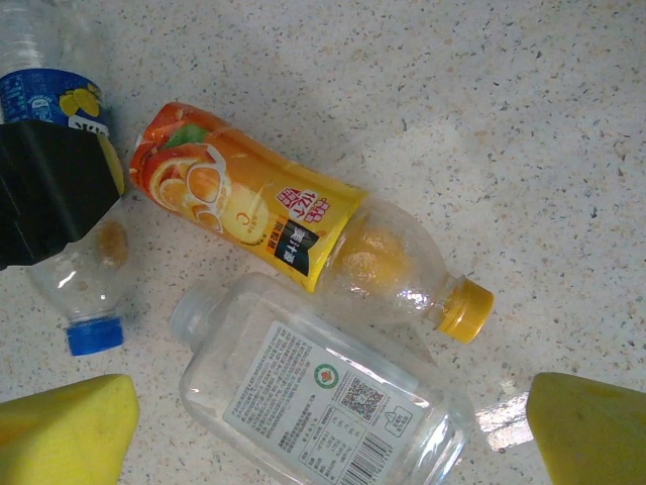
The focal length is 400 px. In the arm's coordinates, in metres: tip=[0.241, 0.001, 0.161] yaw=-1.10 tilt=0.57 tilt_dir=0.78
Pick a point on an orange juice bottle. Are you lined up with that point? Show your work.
Orange juice bottle: pixel (357, 252)
Spot straight below the gripper: (371, 330)
Error right in the picture ≈ -0.004 m
Error up in the picture ≈ 0.039 m
Picture right, in the arm's axes = (cos(yaw), sin(yaw)) = (cos(-1.10), sin(-1.10)) = (0.454, -0.891)
Picture up, in the arm's axes = (-sin(yaw), cos(yaw)) = (0.891, 0.454)
Move = error right × picture right + error up × picture up = -0.004 × (0.454, -0.891) + 0.039 × (0.891, 0.454) = (0.033, 0.021) m
New position = tip + move = (0.241, 0.001) + (0.033, 0.021) = (0.274, 0.022) m
Distance to move = √(0.033² + 0.021²) = 0.039 m
Lined up (within 0.02 m)? 0.039 ≥ 0.02, so no
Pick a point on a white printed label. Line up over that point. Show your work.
White printed label: pixel (304, 403)
Spot straight below the gripper: (371, 330)
Error right in the picture ≈ -0.032 m
Error up in the picture ≈ -0.035 m
Picture right, in the arm's axes = (cos(yaw), sin(yaw)) = (cos(-1.10), sin(-1.10)) = (0.454, -0.891)
Picture up, in the arm's axes = (-sin(yaw), cos(yaw)) = (0.891, 0.454)
Move = error right × picture right + error up × picture up = -0.032 × (0.454, -0.891) + (-0.035) × (0.891, 0.454) = (-0.046, 0.013) m
New position = tip + move = (0.241, 0.001) + (-0.046, 0.013) = (0.195, 0.014) m
Distance to move = √((-0.046)² + 0.013²) = 0.048 m
Lined up already (within 0.02 m)? 0.048 ≥ 0.02, so no
